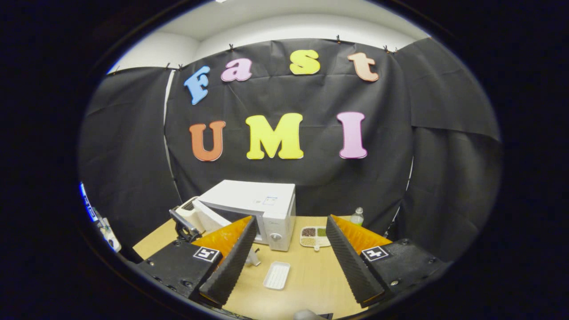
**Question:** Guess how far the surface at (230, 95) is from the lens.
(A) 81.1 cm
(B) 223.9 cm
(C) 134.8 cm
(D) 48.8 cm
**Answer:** A

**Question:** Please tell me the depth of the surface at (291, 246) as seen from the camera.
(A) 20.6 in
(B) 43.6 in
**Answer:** A

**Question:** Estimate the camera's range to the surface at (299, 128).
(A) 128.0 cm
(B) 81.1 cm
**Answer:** B

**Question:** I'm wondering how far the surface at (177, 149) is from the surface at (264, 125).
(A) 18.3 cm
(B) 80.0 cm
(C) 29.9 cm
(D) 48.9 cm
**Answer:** B

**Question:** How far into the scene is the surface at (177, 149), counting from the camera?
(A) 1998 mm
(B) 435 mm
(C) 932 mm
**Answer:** C

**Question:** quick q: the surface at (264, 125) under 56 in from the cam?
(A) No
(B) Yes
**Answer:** B

